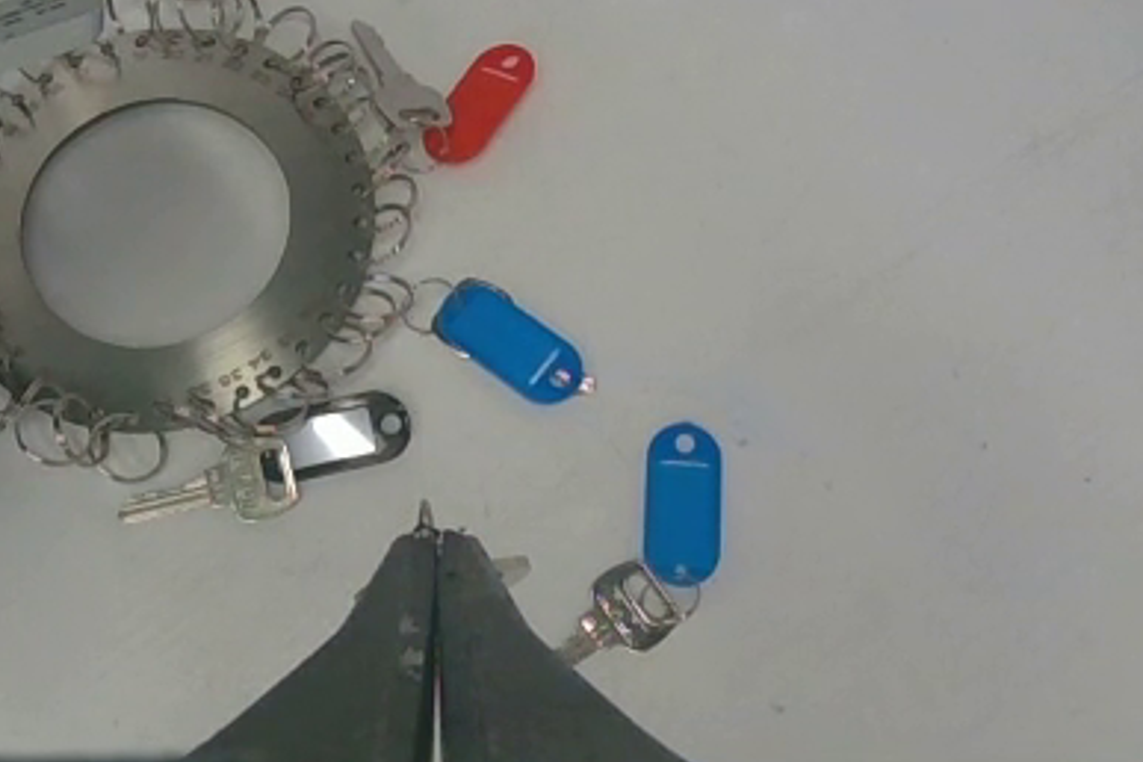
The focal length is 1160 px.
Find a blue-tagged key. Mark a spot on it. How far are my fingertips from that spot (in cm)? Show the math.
Where the fingertips would meet: at (436, 562), depth ≈ 14.9 cm
Blue-tagged key: at (683, 544), depth ≈ 33.2 cm
Forward = object depth - fingertip depth = 33.2 - 14.9 = 18.3 cm
Right of the fingertips ≈ 7.0 cm
Down from the fingertips ≈ 1.7 cm
Total distance = √(forward² + right² + down²) = √(18.3² + 7.0² + 1.7²) = 19.7 cm
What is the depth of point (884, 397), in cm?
34.9
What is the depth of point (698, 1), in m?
0.387
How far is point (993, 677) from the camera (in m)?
0.326
